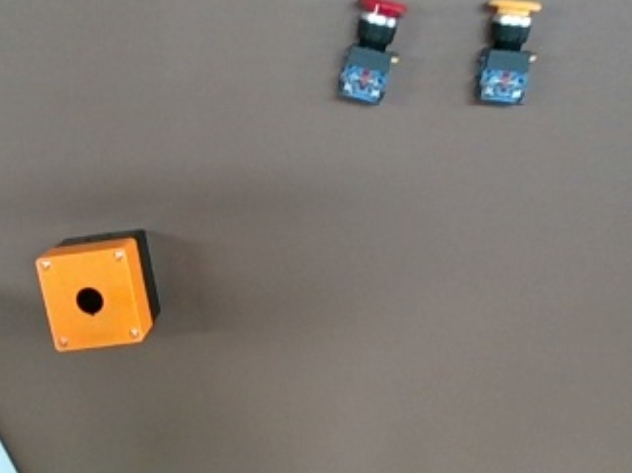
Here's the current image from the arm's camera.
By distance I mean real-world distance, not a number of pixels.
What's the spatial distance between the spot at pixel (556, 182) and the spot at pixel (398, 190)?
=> About 129 mm.
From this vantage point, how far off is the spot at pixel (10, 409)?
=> About 683 mm.
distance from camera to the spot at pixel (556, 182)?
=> About 615 mm.
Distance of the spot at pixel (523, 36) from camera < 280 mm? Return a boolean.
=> False
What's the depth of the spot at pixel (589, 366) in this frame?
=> About 653 mm.
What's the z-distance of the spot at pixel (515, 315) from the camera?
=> About 644 mm.
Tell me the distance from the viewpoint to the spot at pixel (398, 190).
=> About 621 mm.
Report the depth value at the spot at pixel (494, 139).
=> About 608 mm.
